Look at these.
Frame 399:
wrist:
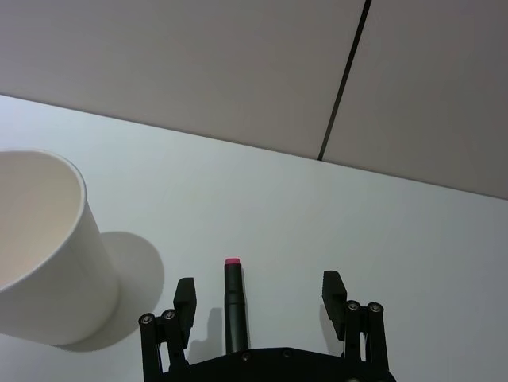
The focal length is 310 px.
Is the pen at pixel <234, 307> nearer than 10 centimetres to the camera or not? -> no
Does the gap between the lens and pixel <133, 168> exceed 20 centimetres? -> yes
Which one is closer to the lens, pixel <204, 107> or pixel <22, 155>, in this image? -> pixel <22, 155>
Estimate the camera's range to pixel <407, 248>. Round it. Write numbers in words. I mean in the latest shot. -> twenty-nine centimetres
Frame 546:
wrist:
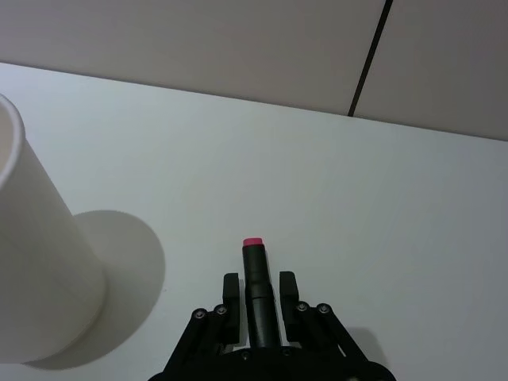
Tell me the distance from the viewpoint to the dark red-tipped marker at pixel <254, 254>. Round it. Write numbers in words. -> sixteen centimetres
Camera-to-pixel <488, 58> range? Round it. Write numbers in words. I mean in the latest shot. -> twenty-one centimetres
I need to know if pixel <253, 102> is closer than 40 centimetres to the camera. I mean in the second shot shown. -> yes
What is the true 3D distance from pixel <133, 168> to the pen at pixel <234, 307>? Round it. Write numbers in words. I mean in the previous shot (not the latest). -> eighteen centimetres
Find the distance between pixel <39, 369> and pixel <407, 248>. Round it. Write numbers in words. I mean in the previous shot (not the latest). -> thirty-one centimetres
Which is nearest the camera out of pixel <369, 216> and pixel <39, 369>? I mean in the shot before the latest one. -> pixel <39, 369>
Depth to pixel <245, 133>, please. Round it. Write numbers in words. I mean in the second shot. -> twenty-six centimetres
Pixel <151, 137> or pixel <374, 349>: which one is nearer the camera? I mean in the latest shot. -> pixel <374, 349>
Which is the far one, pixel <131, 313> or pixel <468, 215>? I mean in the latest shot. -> pixel <468, 215>
